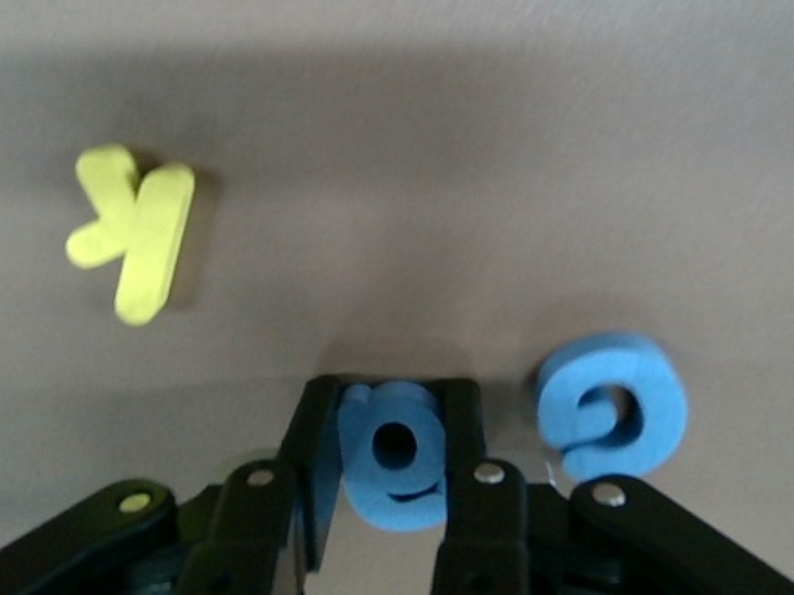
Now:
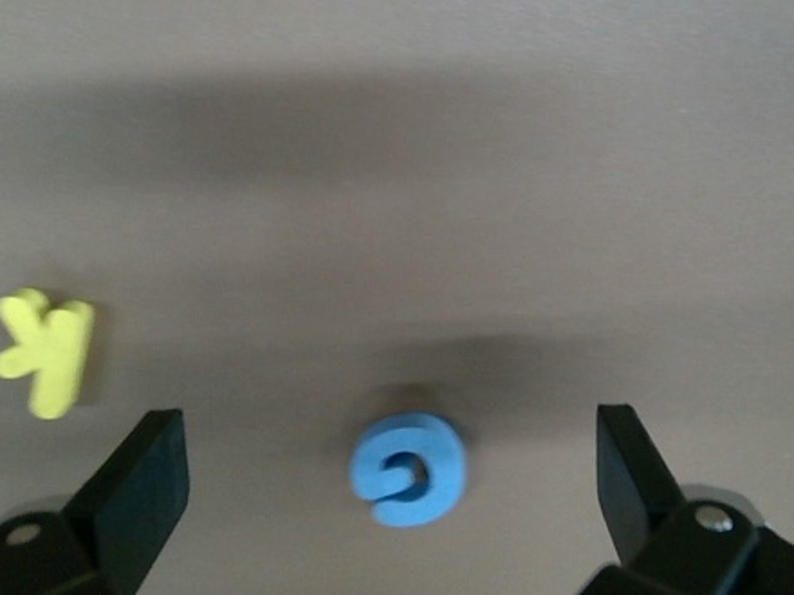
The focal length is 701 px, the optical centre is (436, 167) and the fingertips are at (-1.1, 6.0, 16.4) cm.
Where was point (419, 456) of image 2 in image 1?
[624, 391]
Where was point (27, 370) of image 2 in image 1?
[110, 255]
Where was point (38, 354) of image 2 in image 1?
[124, 233]
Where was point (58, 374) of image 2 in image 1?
[147, 263]
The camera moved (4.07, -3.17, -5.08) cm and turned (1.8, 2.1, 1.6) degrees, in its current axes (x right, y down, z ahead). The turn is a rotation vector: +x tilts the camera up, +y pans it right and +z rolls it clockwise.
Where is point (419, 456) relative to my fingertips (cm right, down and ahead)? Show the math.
Same point in image 1: (624, 391)
Lens distortion: small
Without the rotation = (624, 391) rotated by (-1.8, -2.1, -1.6) degrees = (605, 408)
Shift in x = 605 − 419 = 186 px
Pixels from centre = 605 − 436 = 169 px
Depth = (focal length × move right − pixels from centre × move ahead) / shift = (701 × 4.07 − 169 × (-5.08)) / 186 = (2853.07 − (-858.52)) / 186 = 3711.59 / 186 = 20.0 cm
Right of the camera = (x − centre x) × depth / focal length = (419 − 436) × 20.0 / 701 = -0.5 cm
Down from the camera = (y − centre y) × depth / focal length = (456 − 167) × 20.0 / 701 = 8.2 cm
Offset = (right, down, depth) − fingertips = (-0.5, 8.2, 20.0) − (-1.1, 6.0, 16.4) = (0.6, 2.2, 3.6) cm
Between the fingers? no
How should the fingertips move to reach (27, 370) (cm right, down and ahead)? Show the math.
Same point in image 1: (110, 255)
Lens distortion: small
Without the rotation = (110, 255) rotated by (-1.8, -2.1, -1.6) degrees = (80, 289)
Shift in y = 289 − 370 = -81 px
Pixels from centre = 289 − 167 = 122 px
Depth = (focal length × move down − pixels from centre × move ahead) / shift = (701 × (-3.17) − 122 × (-5.08)) / (-81) = (-2222.17 − (-619.76)) / (-81) = -1602.41 / (-81) = 19.8 cm
Right of the camera ≈ -11.7 cm
Down from the camera ≈ 5.8 cm
Offset = (right, down, depth) − fingertips = (-11.7, 5.8, 19.8) − (-1.1, 6.0, 16.4) = (-10.6, -0.2, 3.4) cm
Between the fingers? no
